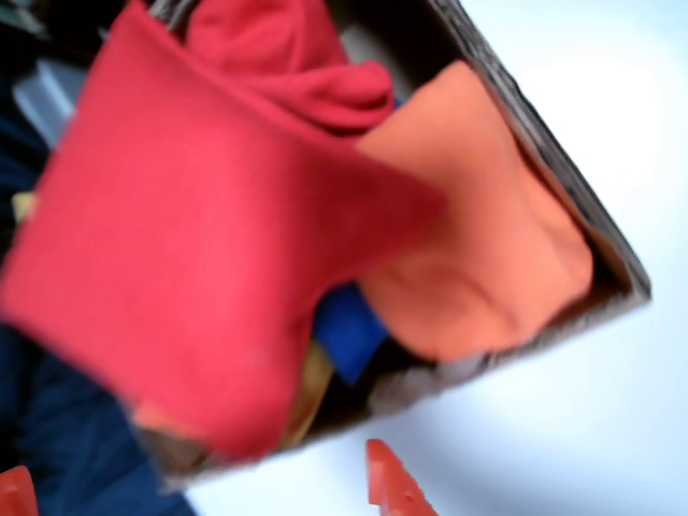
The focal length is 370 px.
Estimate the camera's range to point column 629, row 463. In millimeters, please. Estimated at 201 millimeters.
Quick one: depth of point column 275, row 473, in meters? About 0.281 meters from the camera.
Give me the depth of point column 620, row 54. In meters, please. Roughly 0.162 meters from the viewpoint.
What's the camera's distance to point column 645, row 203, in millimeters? It's about 172 millimeters away.
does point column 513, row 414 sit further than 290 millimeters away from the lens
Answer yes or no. No
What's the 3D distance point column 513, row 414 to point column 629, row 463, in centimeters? Somewhere around 6.5 centimeters.
